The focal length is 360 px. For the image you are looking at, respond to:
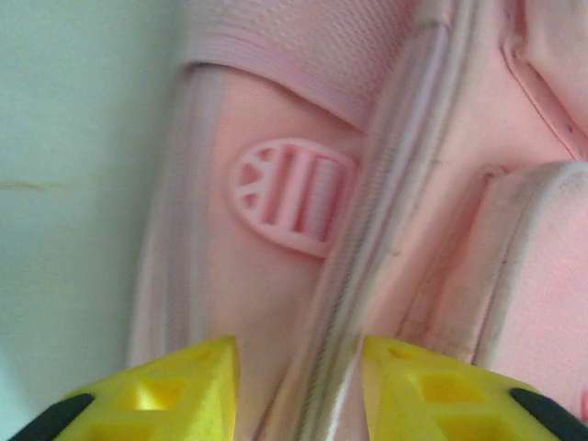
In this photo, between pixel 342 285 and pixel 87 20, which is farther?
pixel 87 20

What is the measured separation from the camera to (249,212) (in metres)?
0.098

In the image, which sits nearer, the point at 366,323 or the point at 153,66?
the point at 366,323

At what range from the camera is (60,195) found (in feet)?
0.364

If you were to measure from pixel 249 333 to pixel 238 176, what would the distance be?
43 millimetres

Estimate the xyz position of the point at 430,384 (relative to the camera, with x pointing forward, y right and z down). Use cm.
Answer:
(7.1, 2.7, 3.3)

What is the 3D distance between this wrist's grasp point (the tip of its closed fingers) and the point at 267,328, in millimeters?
11

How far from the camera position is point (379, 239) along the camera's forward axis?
88 mm

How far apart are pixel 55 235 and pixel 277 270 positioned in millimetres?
71

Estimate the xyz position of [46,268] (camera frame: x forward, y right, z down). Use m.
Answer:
(0.110, -0.077, 0.016)

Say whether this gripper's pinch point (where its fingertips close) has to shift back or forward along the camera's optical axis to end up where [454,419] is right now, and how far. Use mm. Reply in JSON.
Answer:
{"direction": "back", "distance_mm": 36}

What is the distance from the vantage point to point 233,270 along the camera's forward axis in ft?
0.318

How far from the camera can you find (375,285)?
0.284ft

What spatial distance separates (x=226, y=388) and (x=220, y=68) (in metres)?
0.081

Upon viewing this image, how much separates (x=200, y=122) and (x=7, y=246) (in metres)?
0.067

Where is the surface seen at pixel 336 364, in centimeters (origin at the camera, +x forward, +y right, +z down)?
(8.7, 1.0, 3.5)

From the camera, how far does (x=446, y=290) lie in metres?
0.104

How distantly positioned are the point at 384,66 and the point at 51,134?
104 mm

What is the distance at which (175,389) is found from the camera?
0.232 ft

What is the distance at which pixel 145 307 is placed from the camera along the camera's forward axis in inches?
4.08

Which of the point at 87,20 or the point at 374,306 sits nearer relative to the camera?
the point at 374,306

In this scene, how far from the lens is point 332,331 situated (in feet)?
0.289

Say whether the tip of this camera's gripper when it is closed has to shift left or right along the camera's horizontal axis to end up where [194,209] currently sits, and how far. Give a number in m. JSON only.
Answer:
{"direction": "left", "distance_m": 0.029}

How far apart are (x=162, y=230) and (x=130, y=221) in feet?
0.113

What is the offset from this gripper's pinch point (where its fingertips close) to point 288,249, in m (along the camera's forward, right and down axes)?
(0.006, -0.003, -0.026)
